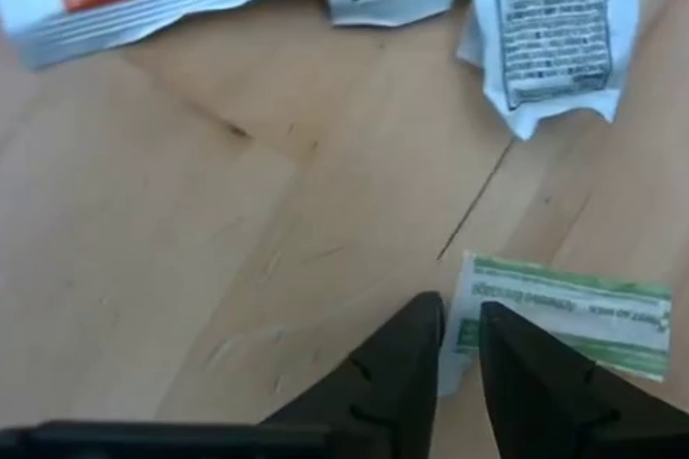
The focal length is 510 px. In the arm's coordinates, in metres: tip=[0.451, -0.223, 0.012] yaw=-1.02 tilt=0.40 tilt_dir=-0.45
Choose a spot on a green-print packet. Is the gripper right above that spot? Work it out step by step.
Green-print packet: at (566, 311)
Where the gripper would land: (449, 319)
Error right in the image ≈ 0.024 m
Error up in the image ≈ 0.002 m
Image right, in the arm's axes = (cos(yaw), sin(yaw)) = (cos(-1.02), sin(-1.02)) = (0.523, -0.852)
Image up, in the arm's axes = (-sin(yaw), cos(yaw)) = (0.852, 0.523)
Move = error right · image right + error up · image up = 0.024 · (0.523, -0.852) + 0.002 · (0.852, 0.523) = (0.014, -0.019) m
Target = tip + move = (0.451, -0.223) + (0.014, -0.019) = (0.465, -0.242) m
Distance to move = √(0.014² + (-0.019)²) = 0.024 m
Lined up (within 0.02 m)? 0.024 ≥ 0.02, so no
